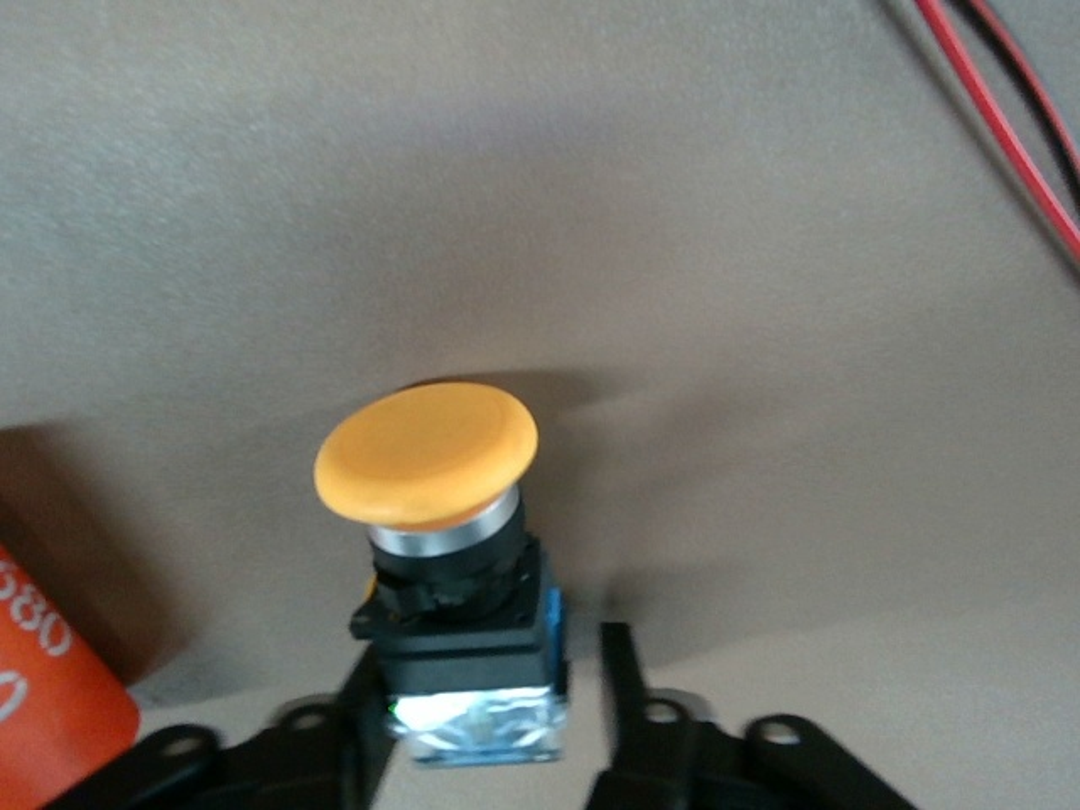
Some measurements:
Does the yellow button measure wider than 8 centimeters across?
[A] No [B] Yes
A
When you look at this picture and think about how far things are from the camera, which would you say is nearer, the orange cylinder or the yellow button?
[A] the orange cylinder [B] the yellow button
B
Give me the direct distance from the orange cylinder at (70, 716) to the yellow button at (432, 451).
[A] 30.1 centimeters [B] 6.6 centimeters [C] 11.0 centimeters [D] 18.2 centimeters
C
